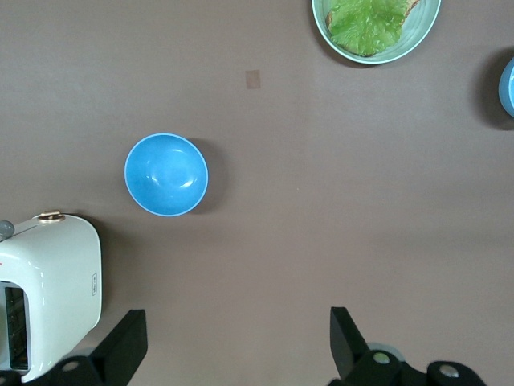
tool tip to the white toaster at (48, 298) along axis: 27 centimeters.
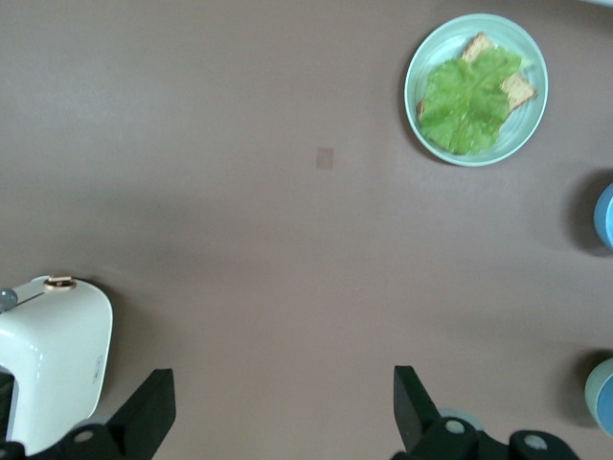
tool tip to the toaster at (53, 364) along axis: 26 centimeters.
